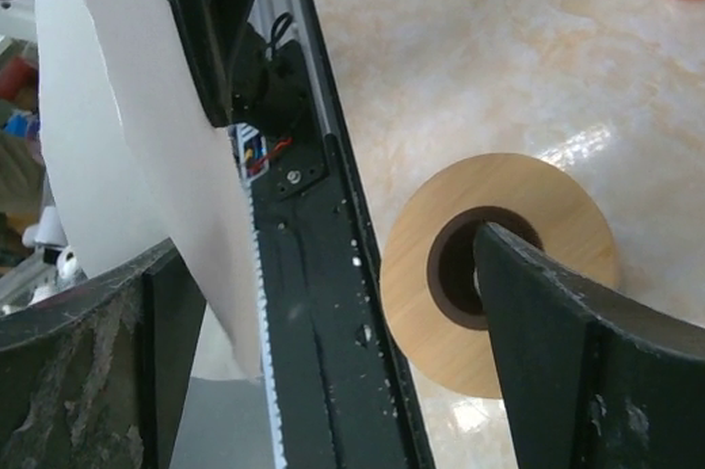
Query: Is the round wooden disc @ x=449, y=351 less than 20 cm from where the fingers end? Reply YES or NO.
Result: YES
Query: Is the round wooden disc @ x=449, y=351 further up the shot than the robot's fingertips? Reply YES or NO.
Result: NO
